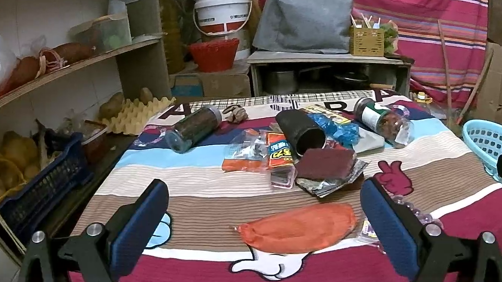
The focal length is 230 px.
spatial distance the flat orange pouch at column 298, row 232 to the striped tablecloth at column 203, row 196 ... 15 centimetres
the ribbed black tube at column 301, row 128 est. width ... 5 centimetres
